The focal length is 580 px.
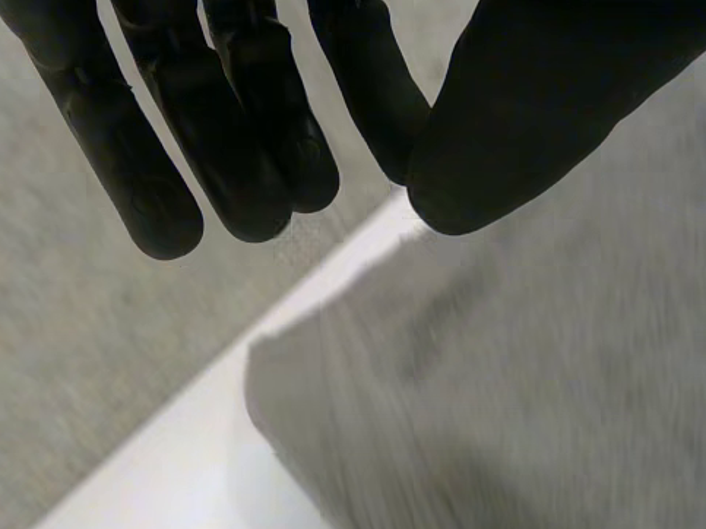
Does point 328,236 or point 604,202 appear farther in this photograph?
point 328,236

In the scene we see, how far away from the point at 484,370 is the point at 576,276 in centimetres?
7.1

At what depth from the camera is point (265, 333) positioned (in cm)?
52.2

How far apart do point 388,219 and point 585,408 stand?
368mm

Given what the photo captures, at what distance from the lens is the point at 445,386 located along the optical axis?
288 millimetres

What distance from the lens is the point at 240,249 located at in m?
0.559

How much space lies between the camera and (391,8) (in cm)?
63.2

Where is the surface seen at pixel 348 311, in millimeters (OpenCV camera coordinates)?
(-4, 36, 439)

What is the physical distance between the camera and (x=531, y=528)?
0.656 ft

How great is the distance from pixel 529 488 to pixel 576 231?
0.557 ft

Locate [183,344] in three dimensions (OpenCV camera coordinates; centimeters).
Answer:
(-16.0, 7.5, 53.6)

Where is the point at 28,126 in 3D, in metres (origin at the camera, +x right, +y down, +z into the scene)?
(-0.275, -0.117, 0.466)

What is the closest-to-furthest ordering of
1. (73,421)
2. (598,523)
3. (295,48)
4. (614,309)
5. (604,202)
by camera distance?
(598,523) → (614,309) → (604,202) → (73,421) → (295,48)

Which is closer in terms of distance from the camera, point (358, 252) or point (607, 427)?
point (607, 427)

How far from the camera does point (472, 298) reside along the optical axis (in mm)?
342

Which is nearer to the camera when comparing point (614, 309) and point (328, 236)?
point (614, 309)

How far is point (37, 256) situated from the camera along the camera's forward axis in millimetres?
473

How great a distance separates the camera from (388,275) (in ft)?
1.481

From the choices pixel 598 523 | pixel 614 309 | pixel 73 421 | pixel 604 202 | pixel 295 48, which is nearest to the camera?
pixel 598 523

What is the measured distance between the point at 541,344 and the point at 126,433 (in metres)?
0.396

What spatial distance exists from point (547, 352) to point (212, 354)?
0.362 metres

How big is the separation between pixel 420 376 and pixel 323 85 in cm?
38.6

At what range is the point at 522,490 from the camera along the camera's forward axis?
21.5 centimetres
